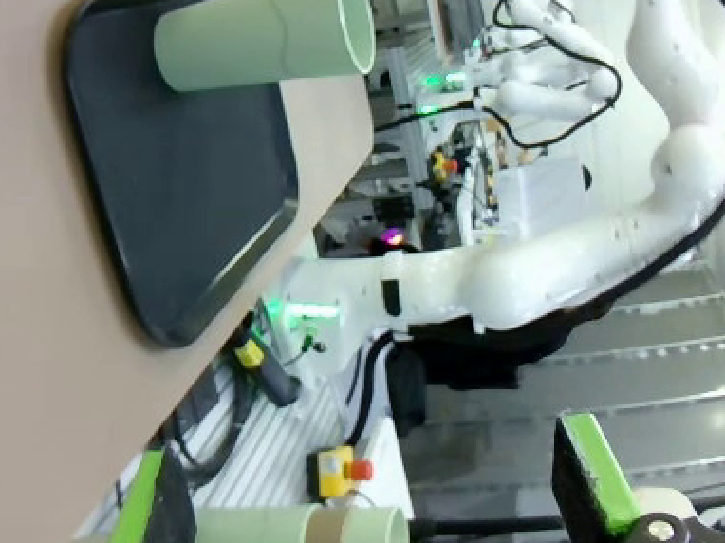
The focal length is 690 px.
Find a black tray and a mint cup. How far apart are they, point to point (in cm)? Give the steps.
Black tray: pixel (190, 171), depth ~ 56.3 cm
Mint cup: pixel (304, 25), depth ~ 47.5 cm
Gap across the image ~ 14.0 cm
Depth gap = 56.3 - 47.5 = 8.8 cm
Distance = sqrt(gap across the image**2 + depth gap**2) = sqrt(14.0**2 + 8.8**2) = 16.5 cm
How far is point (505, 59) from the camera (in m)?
2.601
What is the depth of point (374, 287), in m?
1.011
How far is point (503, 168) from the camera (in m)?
2.767
